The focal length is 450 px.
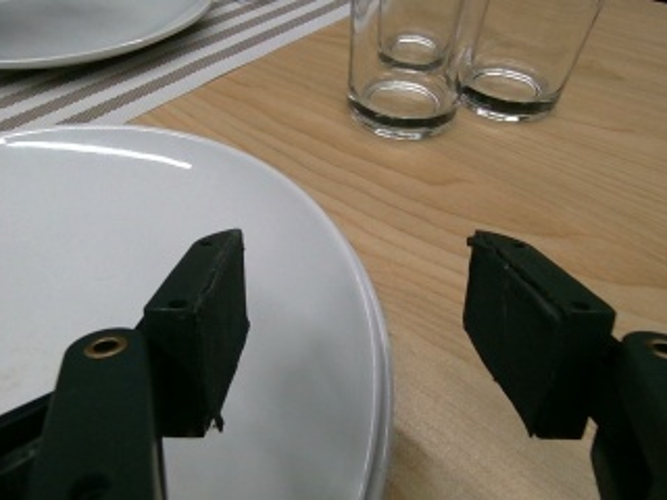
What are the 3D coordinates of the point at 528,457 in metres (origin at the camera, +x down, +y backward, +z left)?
(0.055, -0.122, -0.052)

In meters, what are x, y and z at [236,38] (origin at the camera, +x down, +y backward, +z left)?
(-0.141, -0.299, 0.065)

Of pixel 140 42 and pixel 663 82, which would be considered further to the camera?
pixel 663 82

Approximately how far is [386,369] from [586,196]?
140 mm

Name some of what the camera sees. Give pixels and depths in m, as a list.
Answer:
- striped placemat (88, 94): 0.241 m

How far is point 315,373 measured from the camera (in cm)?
12.2

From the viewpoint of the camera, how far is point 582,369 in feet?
0.238

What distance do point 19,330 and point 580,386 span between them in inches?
5.87

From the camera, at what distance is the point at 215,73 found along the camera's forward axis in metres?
0.264

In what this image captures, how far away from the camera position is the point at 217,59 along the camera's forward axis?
0.276 metres

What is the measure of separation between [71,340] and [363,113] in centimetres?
16.0

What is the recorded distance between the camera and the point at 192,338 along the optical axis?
0.068 metres

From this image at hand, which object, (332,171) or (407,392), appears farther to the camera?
(332,171)

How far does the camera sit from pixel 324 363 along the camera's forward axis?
122mm

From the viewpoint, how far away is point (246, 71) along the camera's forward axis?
0.267 meters

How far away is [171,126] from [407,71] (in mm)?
117

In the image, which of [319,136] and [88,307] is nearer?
[88,307]

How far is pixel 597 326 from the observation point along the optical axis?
0.070 meters
